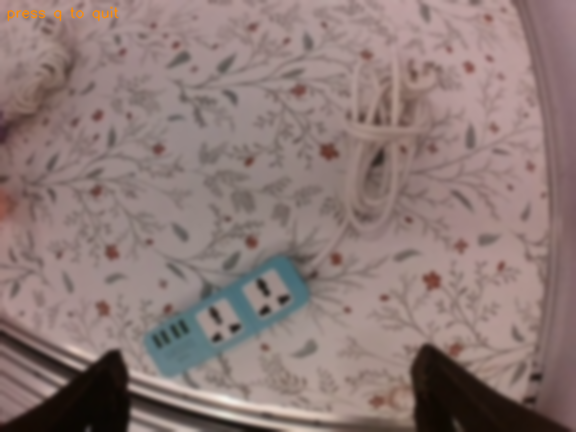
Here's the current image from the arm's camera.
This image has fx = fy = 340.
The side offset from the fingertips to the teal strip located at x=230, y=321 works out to 3 cm left.
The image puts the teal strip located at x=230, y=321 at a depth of 28 cm.
